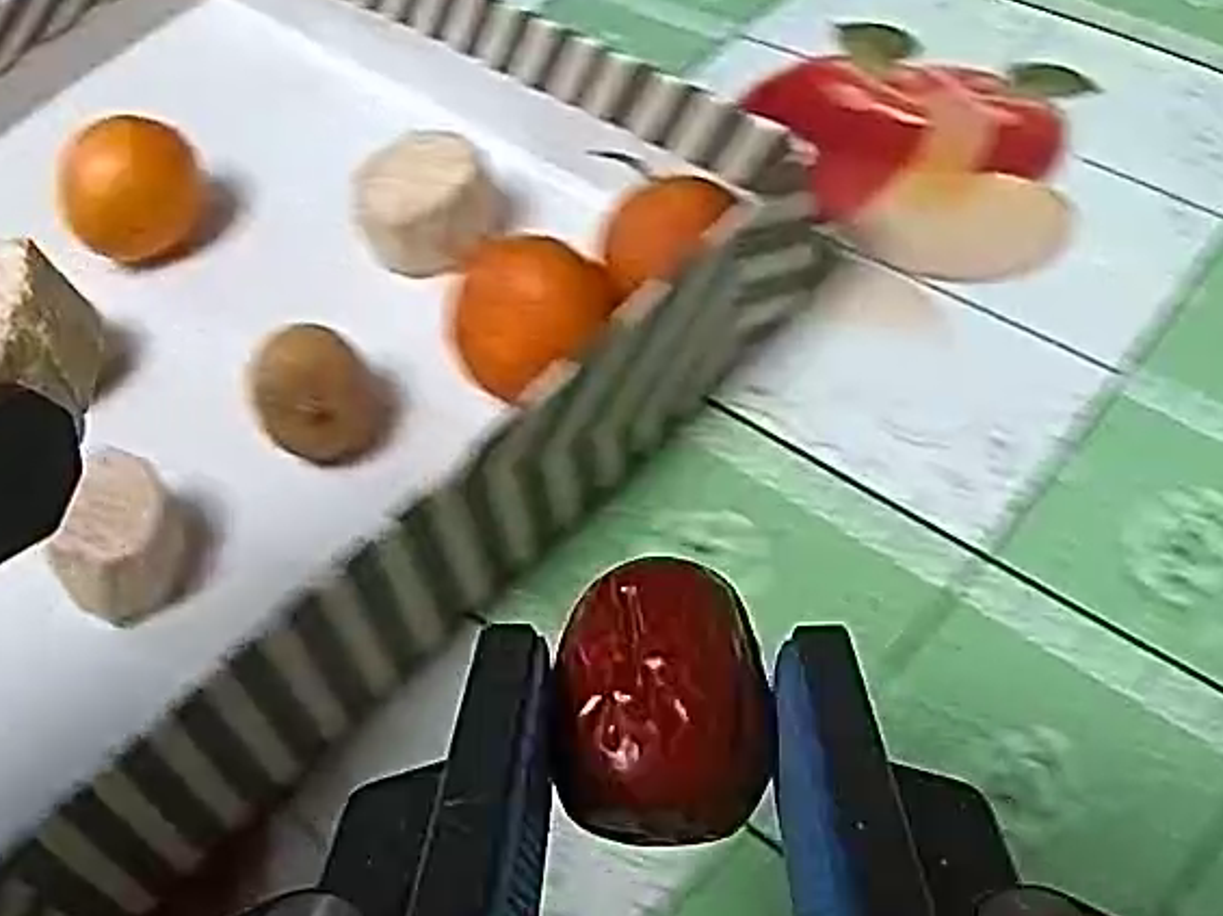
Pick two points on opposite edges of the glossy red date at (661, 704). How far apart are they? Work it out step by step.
True size ≈ 2.7 cm
Edge pixels: (658, 557), (664, 845)
Apparent size = √((664 - 658)² + (845 - 557)²) = 288 px
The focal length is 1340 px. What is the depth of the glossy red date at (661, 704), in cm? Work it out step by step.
Depth = focal length · true size / apparent size = 1340 · 2.7 / 288 = 12.6 cm
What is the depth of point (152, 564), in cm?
22.6
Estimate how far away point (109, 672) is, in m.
0.224
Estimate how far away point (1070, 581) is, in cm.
20.9
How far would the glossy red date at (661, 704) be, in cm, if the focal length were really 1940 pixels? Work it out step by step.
Depth = focal length · true size / apparent size = 1940 · 2.7 / 288 = 18.2 cm
